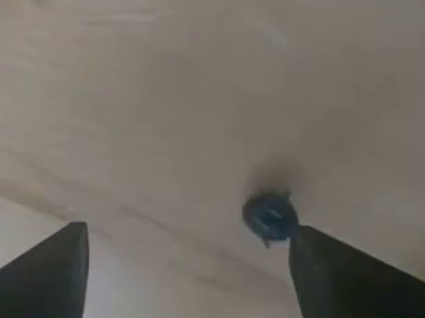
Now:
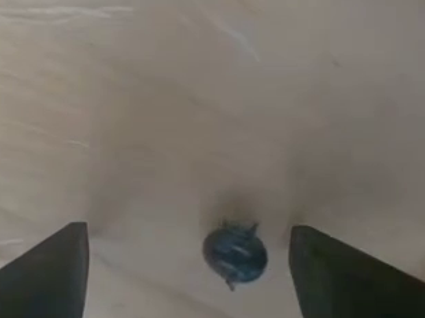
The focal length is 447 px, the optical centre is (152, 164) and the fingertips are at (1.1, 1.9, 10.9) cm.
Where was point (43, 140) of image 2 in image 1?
[107, 123]
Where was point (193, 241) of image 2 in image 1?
[234, 206]
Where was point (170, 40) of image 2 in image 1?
[210, 38]
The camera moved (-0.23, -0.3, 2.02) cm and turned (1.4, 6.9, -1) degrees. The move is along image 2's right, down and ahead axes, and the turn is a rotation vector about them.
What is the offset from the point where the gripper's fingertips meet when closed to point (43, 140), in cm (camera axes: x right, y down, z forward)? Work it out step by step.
Same point in image 1: (107, 123)
Lens distortion: small
Without the rotation = (107, 123) rotated by (-1.4, -6.9, 1) degrees = (52, 132)
Parallax in x = 52 - 43 = 9 px, too small to triangulate
Depth ~ 10.1 cm
Right of the camera = (x - centre x) * depth / focal length = (43 - 152) * 10.1 / 447 = -2.5 cm
Down from the camera = (y - centre y) * depth / focal length = (140 - 164) * 10.1 / 447 = -0.5 cm
Offset = (right, down, depth) - fingertips = (-2.5, -0.5, 10.1) - (1.1, 1.9, 10.9) = (-3.6, -2.4, -0.8) cm
Between the fingers? no
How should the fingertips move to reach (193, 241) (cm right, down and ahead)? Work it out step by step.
Same point in image 1: (234, 206)
Lens distortion: small
Without the rotation = (234, 206) rotated by (-1.4, -6.9, 1) degrees = (179, 217)
Parallax in y = 217 - 241 = -24 px
Pixels from centre = 217 - 164 = 53 px
Depth = (focal length * move down - pixels from centre * move ahead) / parallax = (447 * (-0.3) - 53 * 2.02) / (-24) = (-134.1 - 107.06) / (-24) = -241.16 / (-24) = 10.0 cm
Right of the camera = (x - centre x) * depth / focal length = (193 - 152) * 10.0 / 447 = 0.9 cm
Down from the camera = (y - centre y) * depth / focal length = (241 - 164) * 10.0 / 447 = 1.7 cm
Offset = (right, down, depth) - fingertips = (0.9, 1.7, 10.0) - (1.1, 1.9, 10.9) = (-0.2, -0.2, -0.9) cm
Between the fingers? yes
